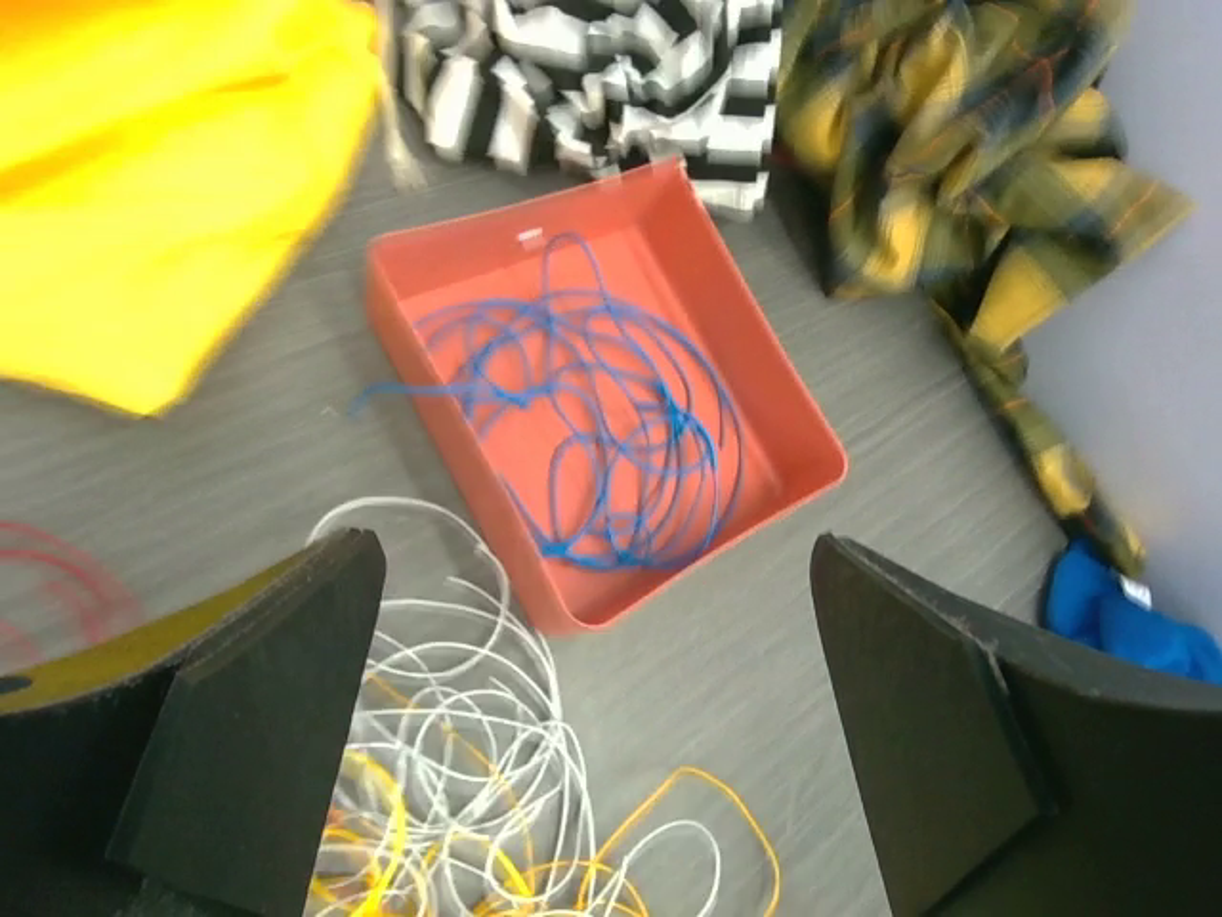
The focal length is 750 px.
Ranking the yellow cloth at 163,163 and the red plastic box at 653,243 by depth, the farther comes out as the red plastic box.
